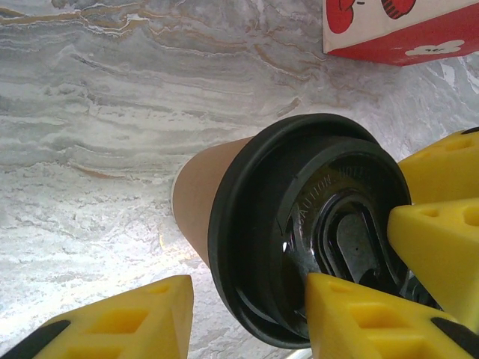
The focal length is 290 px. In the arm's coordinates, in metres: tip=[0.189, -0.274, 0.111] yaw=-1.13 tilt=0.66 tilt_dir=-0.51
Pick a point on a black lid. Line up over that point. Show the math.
Black lid: at (307, 197)
Spot straight below the gripper: (247, 290)
Error right in the image ≈ 0.016 m
Error up in the image ≈ 0.030 m
Image right, in the arm's axes = (cos(yaw), sin(yaw)) = (cos(-1.13), sin(-1.13)) = (0.427, -0.904)
Image up, in the arm's axes = (-sin(yaw), cos(yaw)) = (0.904, 0.427)
Move = error right × image right + error up × image up = 0.016 × (0.427, -0.904) + 0.030 × (0.904, 0.427) = (0.034, -0.002) m
Goal = tip + move = (0.189, -0.274) + (0.034, -0.002) = (0.223, -0.276) m
Distance to move = √(0.034² + (-0.002)²) = 0.034 m
Lined up already (within 0.02 m)? 0.034 ≥ 0.02, so no
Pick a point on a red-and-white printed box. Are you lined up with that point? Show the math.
Red-and-white printed box: at (400, 33)
Spot straight below the gripper: (247, 290)
Error right in the image ≈ 0.136 m
Error up in the image ≈ 0.119 m
Image right, in the arm's axes = (cos(yaw), sin(yaw)) = (cos(-1.13), sin(-1.13)) = (0.427, -0.904)
Image up, in the arm's axes = (-sin(yaw), cos(yaw)) = (0.904, 0.427)
Move = error right × image right + error up × image up = 0.136 × (0.427, -0.904) + 0.119 × (0.904, 0.427) = (0.166, -0.072) m
Goal = tip + move = (0.189, -0.274) + (0.166, -0.072) = (0.355, -0.346) m
Distance to move = √(0.166² + (-0.072)²) = 0.181 m
Lined up (within 0.02 m)? 0.181 ≥ 0.02, so no
